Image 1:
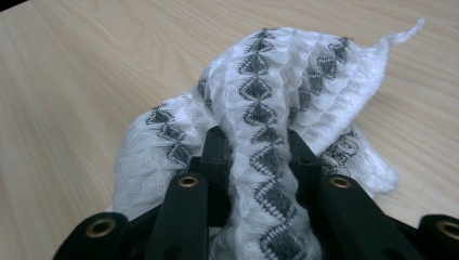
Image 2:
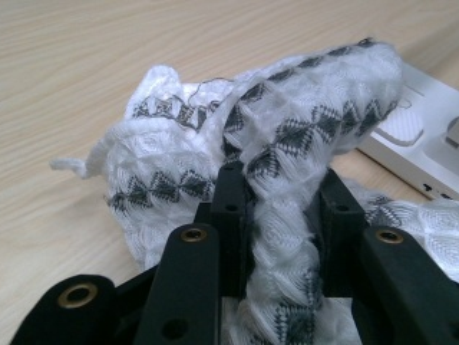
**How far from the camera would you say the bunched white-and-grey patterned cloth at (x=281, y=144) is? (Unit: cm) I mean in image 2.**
Its depth is about 7.9 cm.

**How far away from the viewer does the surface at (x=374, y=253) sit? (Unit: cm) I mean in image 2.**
Roughly 6.2 cm from the viewpoint.

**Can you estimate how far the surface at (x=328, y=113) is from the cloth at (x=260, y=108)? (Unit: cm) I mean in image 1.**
I'd say 3.9 cm.

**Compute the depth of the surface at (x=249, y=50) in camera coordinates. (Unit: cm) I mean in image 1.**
The surface at (x=249, y=50) sits about 7.6 cm away.

